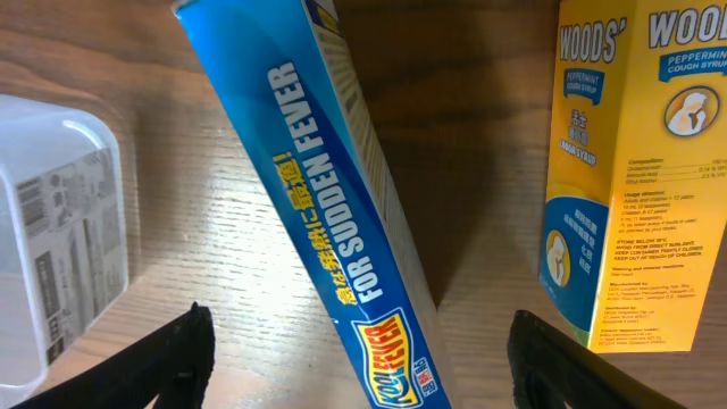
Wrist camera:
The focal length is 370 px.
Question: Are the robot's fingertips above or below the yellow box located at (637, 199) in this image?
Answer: Below

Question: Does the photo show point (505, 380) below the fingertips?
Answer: Yes

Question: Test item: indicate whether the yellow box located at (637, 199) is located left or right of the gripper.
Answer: Right

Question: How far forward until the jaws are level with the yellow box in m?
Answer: 0.044 metres

